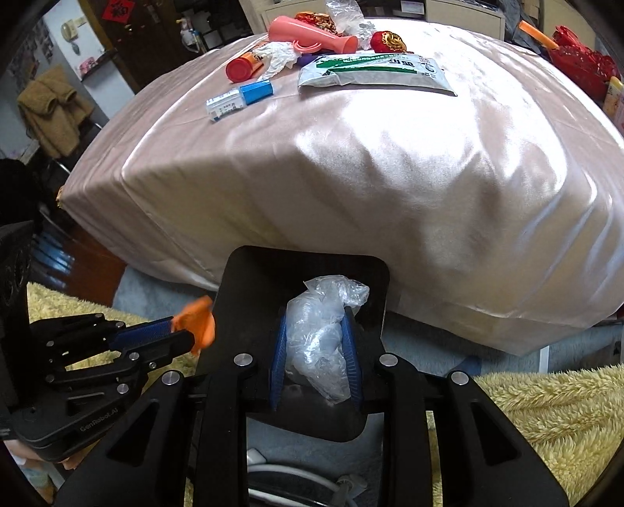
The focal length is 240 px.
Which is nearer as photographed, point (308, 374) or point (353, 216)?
point (308, 374)

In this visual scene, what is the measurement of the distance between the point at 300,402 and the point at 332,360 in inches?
5.40

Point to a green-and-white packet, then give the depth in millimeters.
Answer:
(374, 70), 128 millimeters

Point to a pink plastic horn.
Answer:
[312, 36]

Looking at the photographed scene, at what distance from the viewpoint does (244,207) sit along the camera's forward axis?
0.178 meters

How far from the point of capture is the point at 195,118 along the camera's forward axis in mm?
181

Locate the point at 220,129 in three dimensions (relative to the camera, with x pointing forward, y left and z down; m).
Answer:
(0.154, 0.068, -0.096)

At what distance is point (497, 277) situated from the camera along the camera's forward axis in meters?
0.149

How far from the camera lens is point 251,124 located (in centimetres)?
14.5

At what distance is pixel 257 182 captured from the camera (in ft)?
0.484

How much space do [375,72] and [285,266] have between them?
0.211 m

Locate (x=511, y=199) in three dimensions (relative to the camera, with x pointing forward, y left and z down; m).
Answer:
(0.094, -0.109, -0.031)

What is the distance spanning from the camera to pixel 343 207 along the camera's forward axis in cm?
14.9

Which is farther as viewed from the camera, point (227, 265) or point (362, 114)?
point (227, 265)

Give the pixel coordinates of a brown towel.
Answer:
(50, 109)

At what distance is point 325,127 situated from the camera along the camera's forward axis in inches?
4.88

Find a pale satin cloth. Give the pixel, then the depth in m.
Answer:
[350, 175], 0.123 m

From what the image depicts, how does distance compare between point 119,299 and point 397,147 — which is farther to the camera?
point 119,299

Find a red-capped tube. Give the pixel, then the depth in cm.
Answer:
(243,66), 19.0 cm

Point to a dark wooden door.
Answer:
(144, 34)

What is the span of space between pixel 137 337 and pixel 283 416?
151 millimetres

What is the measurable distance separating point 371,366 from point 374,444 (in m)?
0.406

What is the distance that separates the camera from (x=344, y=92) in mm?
142
